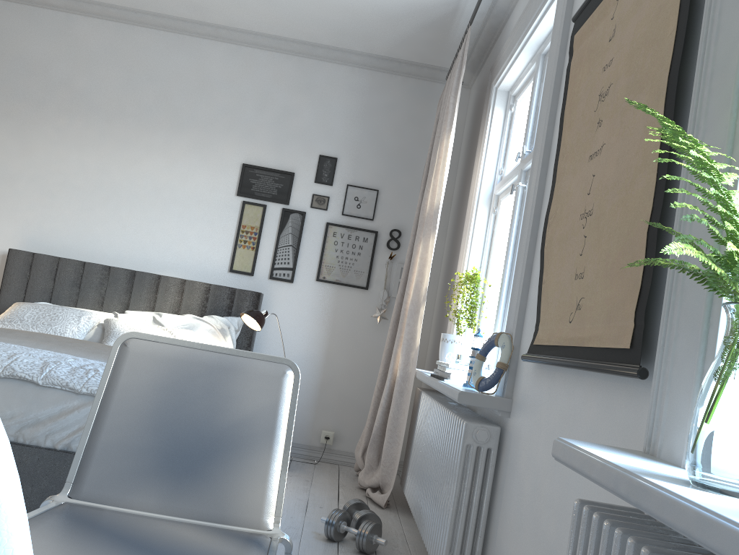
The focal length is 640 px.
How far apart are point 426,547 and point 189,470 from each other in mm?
1404

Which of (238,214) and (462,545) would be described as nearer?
(462,545)

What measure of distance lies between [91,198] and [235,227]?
101 cm

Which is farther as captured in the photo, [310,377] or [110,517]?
[310,377]

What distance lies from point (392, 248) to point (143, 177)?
1800 millimetres

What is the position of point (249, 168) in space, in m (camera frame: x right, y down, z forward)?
(-0.84, -0.84, 4.46)

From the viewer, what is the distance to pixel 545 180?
2.25 meters

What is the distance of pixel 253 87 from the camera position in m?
4.51

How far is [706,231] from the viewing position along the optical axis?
112 centimetres

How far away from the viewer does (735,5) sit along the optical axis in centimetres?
115

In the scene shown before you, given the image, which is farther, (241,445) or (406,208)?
(406,208)

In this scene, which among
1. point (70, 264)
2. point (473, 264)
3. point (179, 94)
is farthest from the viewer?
point (179, 94)

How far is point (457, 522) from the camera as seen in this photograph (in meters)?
2.21

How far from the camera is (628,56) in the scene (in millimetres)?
1563

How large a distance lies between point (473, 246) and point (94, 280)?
2492mm

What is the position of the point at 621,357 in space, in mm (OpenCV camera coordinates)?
(522, 141, 1328)

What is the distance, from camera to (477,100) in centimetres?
418

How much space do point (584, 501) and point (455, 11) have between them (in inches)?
128

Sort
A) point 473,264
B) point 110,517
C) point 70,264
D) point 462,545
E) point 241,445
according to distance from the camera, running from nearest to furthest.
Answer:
point 110,517 → point 241,445 → point 462,545 → point 473,264 → point 70,264

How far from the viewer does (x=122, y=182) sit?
4422 mm

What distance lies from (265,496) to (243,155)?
137 inches

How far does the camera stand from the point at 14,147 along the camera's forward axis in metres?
4.40

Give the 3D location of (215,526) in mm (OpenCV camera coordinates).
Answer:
(-317, 487, 1315)
